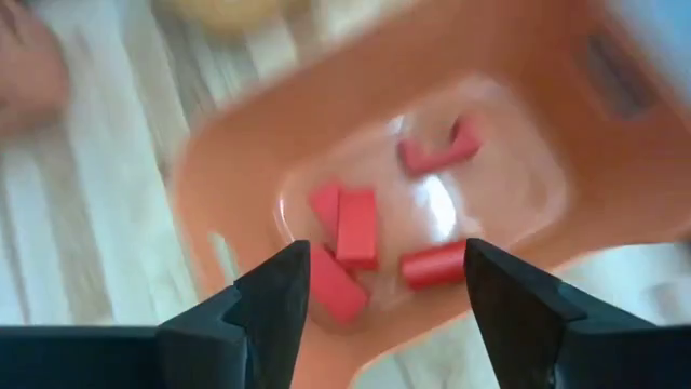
(1) Along the gripper's pointing axis, does a displacement of 230 millimeters leave the fingertips short of the plane level with the round red block at (430, 266)?
(a) Yes
(b) No
Solution: (b) No
(2) so is the orange bin at (572, 187) within 490 millimeters of the fingertips in a straight line or what?
(a) No
(b) Yes
Solution: (b) Yes
(3) which direction should the gripper slide sideways so it gets farther from the round red block at (430, 266)?
(a) left
(b) right
Solution: (a) left
(4) Picture-wise, does getting the orange bin at (572, 187) to the round red block at (430, 266) require moving it down or up?
(a) up
(b) down
Solution: (b) down
